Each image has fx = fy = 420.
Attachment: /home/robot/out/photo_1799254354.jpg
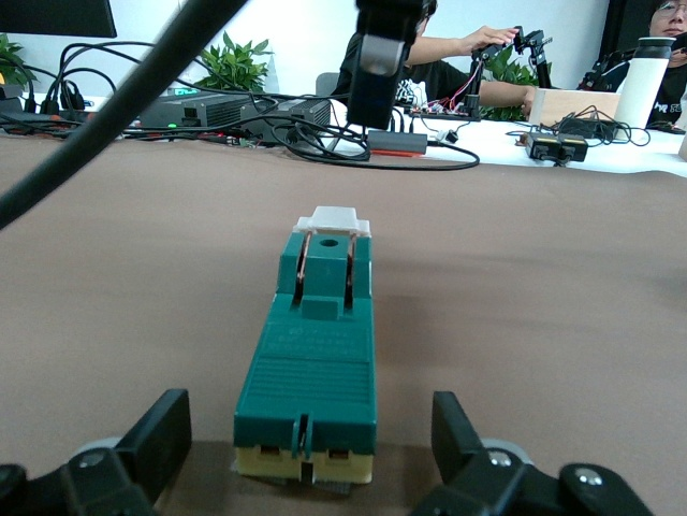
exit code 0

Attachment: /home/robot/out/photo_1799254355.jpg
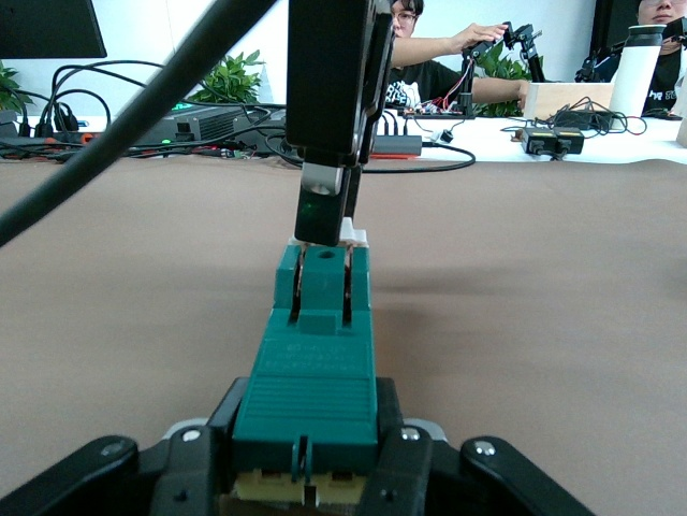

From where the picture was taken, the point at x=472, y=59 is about 120.8 centimeters away.
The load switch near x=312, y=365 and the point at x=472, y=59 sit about 129.3 centimeters from each other.
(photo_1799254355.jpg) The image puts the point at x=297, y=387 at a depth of 13.7 centimeters.
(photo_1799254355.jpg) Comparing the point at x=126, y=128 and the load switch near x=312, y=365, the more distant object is the load switch near x=312, y=365.
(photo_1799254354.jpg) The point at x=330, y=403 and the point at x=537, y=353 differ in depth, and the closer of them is the point at x=330, y=403.
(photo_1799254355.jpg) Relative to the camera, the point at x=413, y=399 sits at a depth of 17.6 centimeters.
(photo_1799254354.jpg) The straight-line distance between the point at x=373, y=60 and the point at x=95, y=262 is 21.8 centimeters.
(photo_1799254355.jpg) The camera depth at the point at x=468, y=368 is 19.4 centimeters.
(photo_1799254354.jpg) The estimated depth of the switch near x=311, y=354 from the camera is 14.8 centimeters.
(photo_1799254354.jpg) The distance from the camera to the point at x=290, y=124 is 64.3 centimeters.
